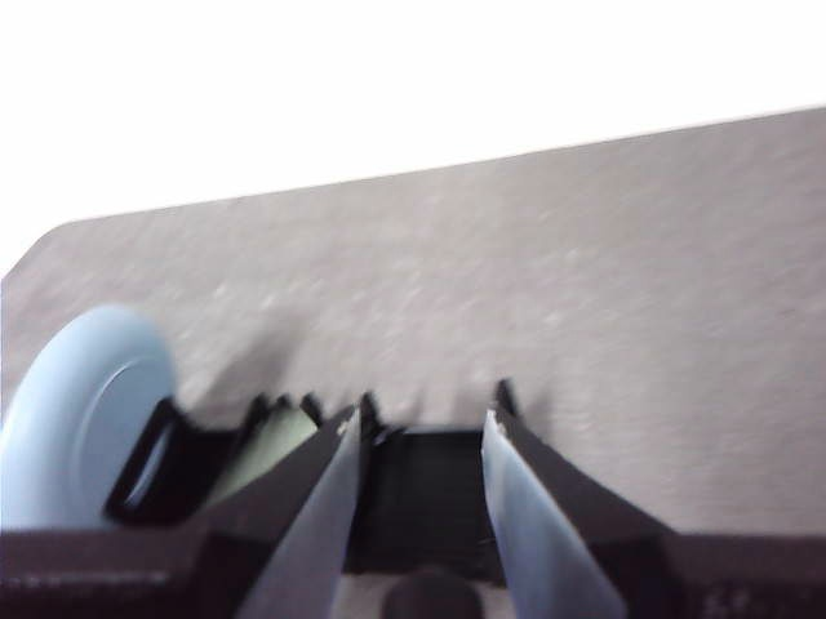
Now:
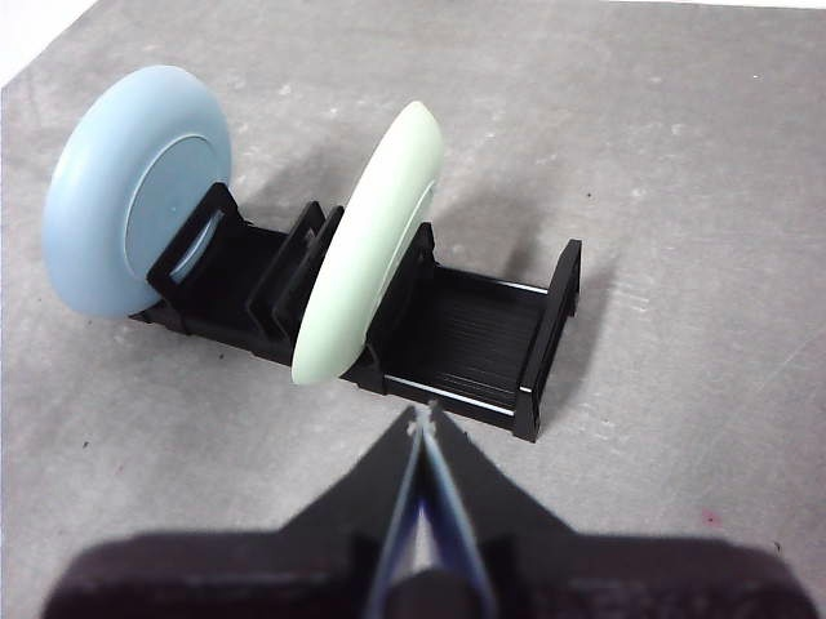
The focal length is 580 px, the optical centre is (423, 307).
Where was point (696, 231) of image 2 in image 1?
[612, 342]
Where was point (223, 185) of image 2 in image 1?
[167, 400]
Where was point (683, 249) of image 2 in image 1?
[605, 361]
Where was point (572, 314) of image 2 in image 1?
hidden
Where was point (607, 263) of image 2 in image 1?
[541, 389]
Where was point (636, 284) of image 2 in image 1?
[571, 403]
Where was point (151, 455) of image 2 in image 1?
out of view
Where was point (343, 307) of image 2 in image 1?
hidden
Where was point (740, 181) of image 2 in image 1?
[637, 288]
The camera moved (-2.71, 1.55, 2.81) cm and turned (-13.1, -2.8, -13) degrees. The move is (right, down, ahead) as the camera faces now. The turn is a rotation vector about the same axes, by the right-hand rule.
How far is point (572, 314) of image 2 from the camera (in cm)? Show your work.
Match in image 1: hidden, so can't triangulate
Depth: about 44.1 cm
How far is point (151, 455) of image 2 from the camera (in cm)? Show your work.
Match in image 1: out of view, so can't triangulate
Depth: about 44.4 cm
